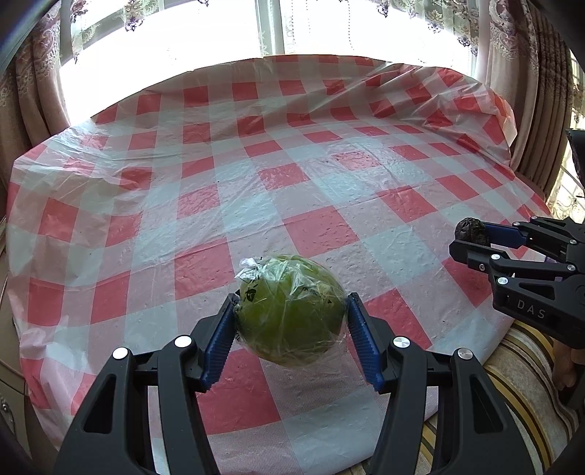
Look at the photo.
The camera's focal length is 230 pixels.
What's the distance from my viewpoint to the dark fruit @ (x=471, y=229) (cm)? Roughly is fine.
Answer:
That's 14 cm.
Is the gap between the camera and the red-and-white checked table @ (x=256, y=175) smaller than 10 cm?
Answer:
no
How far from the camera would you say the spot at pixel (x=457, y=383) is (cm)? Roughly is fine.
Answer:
5 cm or so.
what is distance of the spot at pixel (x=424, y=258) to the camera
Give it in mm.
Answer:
Its depth is about 179 mm.
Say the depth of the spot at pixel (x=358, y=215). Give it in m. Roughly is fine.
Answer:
0.22 m or so.
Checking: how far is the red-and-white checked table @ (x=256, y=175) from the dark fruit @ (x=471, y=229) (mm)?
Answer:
roughly 258 mm
